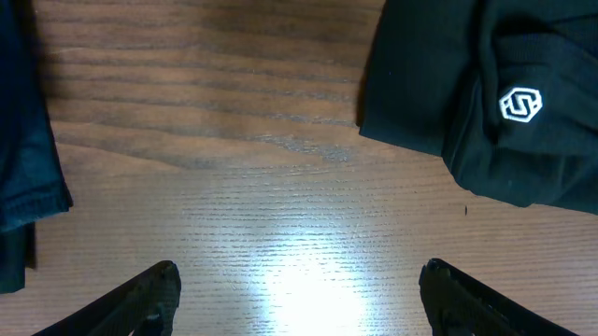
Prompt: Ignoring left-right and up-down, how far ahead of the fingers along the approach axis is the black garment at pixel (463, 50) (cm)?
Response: 11.5cm.

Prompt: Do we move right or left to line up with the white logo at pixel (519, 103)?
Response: Right.

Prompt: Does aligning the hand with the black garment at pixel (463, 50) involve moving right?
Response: Yes.

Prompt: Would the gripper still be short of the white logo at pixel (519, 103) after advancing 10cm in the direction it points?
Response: No.

